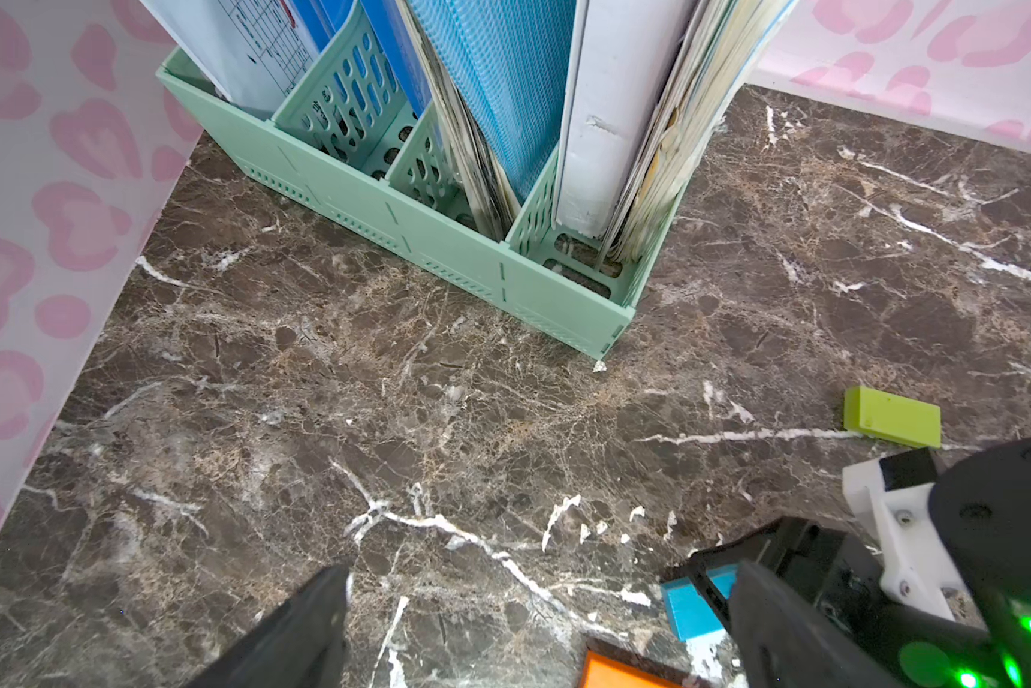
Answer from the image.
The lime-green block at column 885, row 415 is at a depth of 29.4 centimeters.
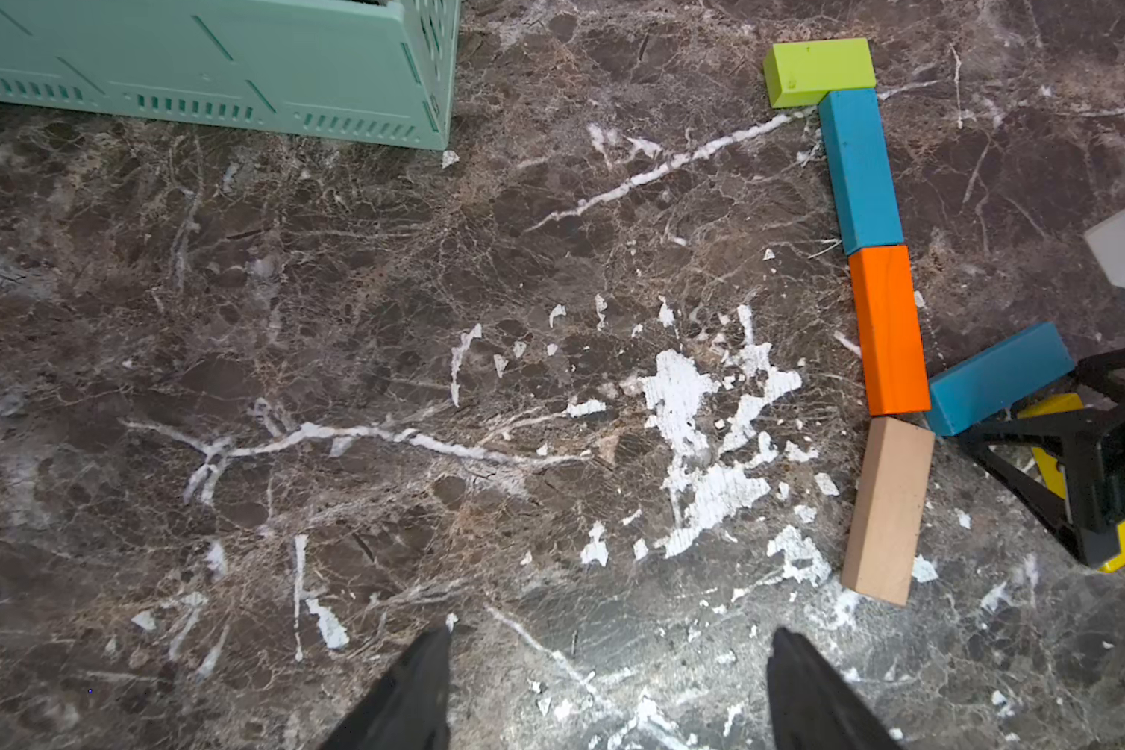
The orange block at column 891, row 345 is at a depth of 28.0 centimeters.
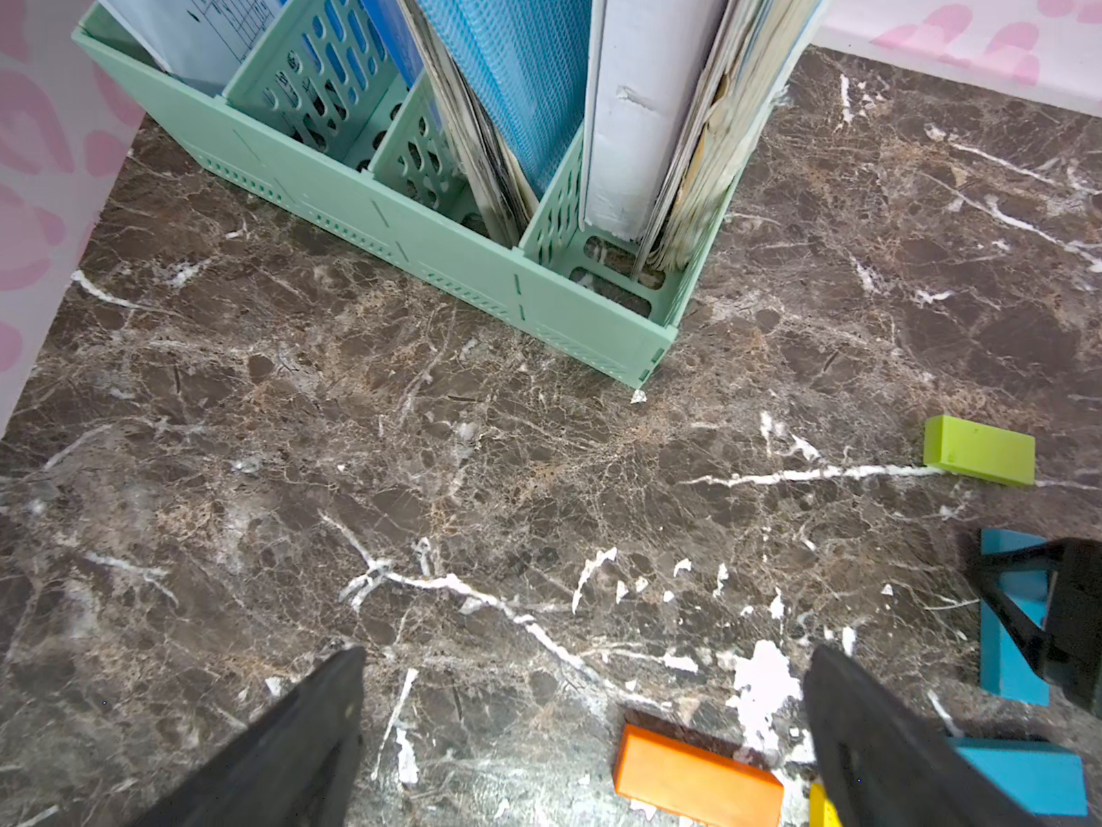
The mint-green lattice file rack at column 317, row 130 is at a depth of 28.3 centimeters.
